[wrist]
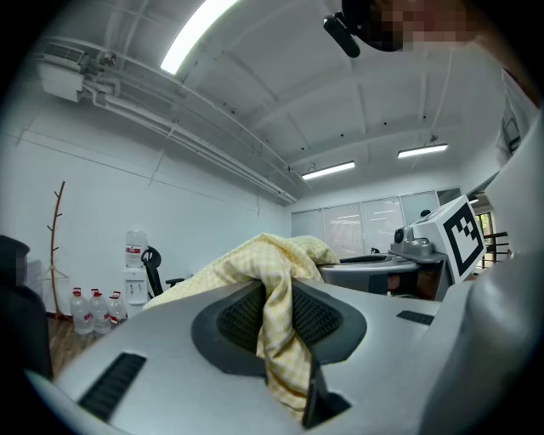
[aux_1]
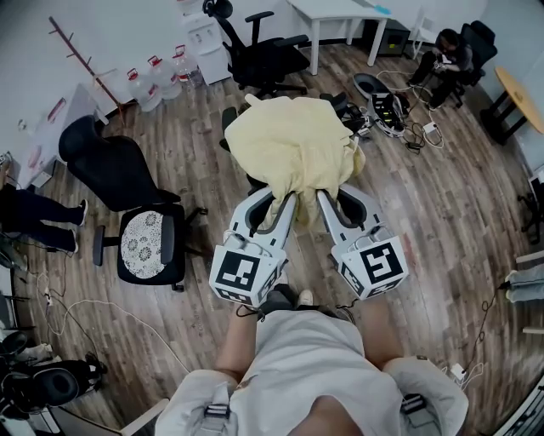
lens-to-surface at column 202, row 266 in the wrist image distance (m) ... 2.0
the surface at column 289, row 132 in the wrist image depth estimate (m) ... 2.6
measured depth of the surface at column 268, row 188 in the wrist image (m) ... 3.1
